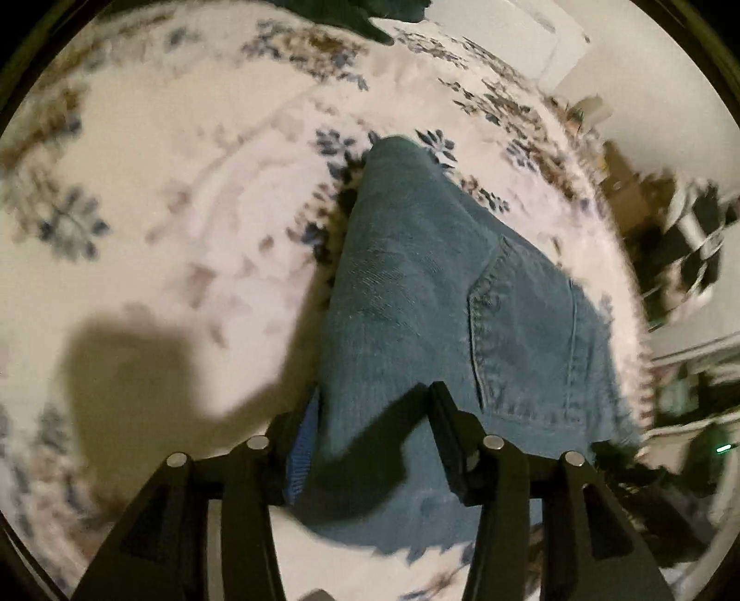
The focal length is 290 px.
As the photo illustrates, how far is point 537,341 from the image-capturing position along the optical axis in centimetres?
20.1

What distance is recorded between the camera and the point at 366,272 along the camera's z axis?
0.150 meters

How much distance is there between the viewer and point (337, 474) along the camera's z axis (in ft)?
0.370

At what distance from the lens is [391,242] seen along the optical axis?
15.8 centimetres

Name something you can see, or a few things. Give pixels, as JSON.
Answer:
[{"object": "white bedspread", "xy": [176, 194]}, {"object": "jeans", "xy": [416, 287]}, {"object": "back pocket", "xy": [523, 324]}]

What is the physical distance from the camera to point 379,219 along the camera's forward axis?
16.4cm

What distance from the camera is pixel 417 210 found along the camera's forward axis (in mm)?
172
